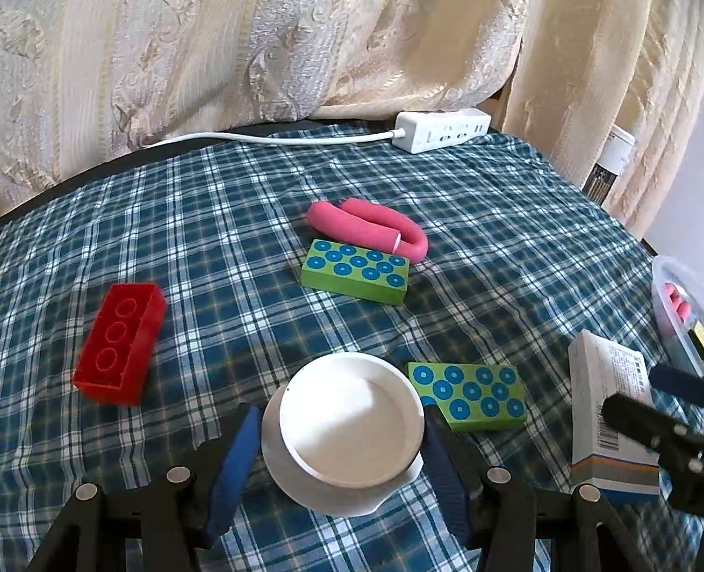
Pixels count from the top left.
**Question:** I want the depth gap: how far behind the point at 248,531 is the point at 520,346? Report lengths in cm. Use a full sentence.
**Answer:** The difference in camera distance, the point at 520,346 minus the point at 248,531, is 8.1 cm.

**Question:** checking depth order, the point at 493,182 or the point at 387,386 nearer the camera? Use a full sentence.
**Answer:** Between the point at 493,182 and the point at 387,386, the one more in the foreground is the point at 387,386.

**Question:** Calculate the distance from the point at 493,182 to the point at 399,73. Report lengths in cm. Use a full sentence.
**Answer:** The direct distance between the point at 493,182 and the point at 399,73 works out to 18.5 cm.

**Question:** Would the point at 415,303 be farther from the viewpoint than the point at 286,485? (Y/N)
**Answer:** Y

**Question:** 17 cm — is the point at 399,73 closer than that to the camera? (Y/N)
**Answer:** N

